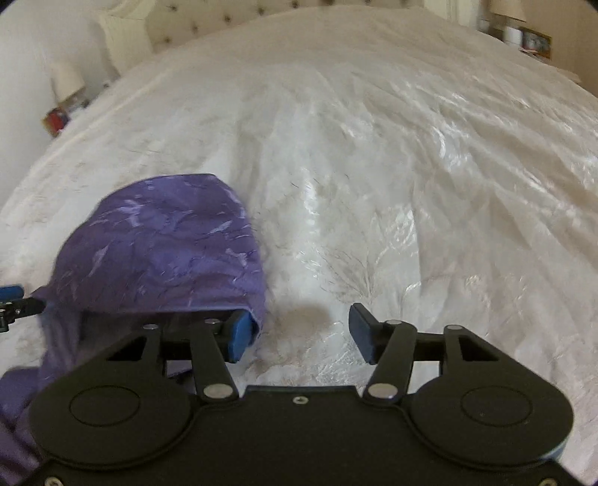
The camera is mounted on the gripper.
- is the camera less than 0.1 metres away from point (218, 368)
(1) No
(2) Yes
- 2
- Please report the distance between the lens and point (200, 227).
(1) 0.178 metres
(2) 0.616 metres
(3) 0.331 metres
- 1
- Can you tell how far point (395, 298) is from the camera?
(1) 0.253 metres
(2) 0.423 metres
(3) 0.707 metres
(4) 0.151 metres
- 4
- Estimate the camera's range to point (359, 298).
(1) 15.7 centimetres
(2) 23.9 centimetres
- 1
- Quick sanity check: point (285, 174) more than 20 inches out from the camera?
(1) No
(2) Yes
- 1
